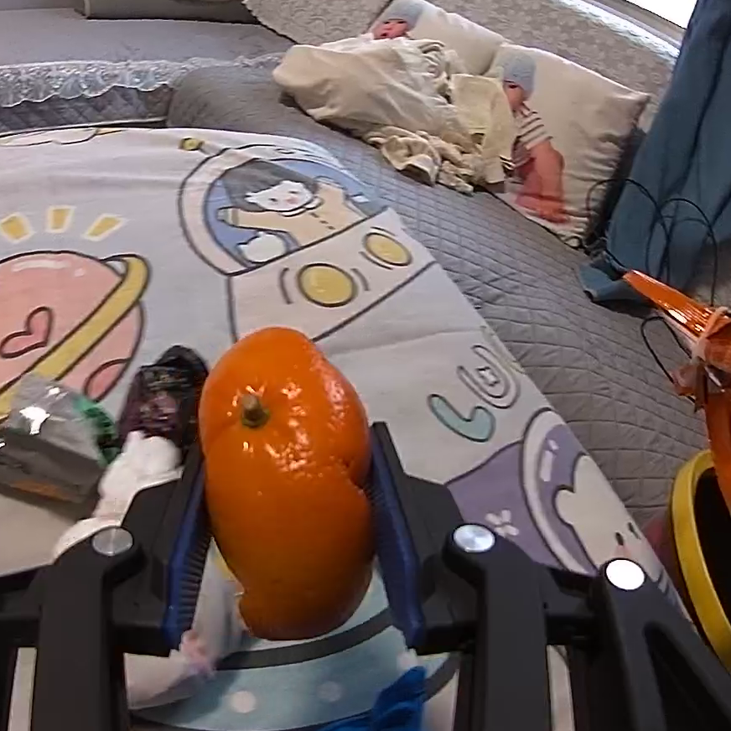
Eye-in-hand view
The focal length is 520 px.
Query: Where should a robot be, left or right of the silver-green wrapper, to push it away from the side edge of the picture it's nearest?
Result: left
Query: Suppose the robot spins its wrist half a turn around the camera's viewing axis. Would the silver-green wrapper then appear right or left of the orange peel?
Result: right
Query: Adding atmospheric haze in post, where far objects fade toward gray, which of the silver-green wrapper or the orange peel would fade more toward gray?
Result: the silver-green wrapper
